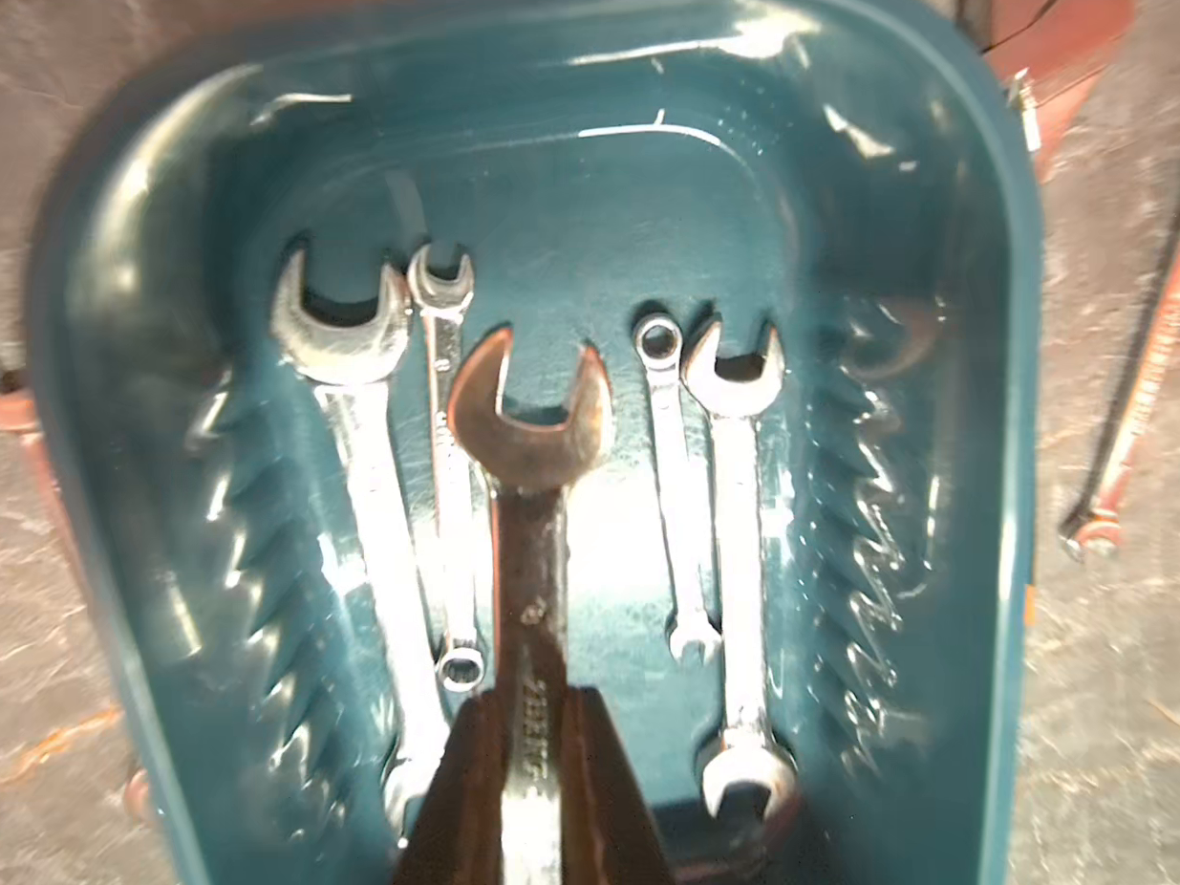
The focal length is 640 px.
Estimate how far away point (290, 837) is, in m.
0.155
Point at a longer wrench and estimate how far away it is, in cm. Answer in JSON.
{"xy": [350, 359], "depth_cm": 16.3}
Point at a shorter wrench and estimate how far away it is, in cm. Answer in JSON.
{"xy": [655, 335], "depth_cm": 16.9}
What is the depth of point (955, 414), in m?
0.124
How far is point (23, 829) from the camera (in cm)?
20.3
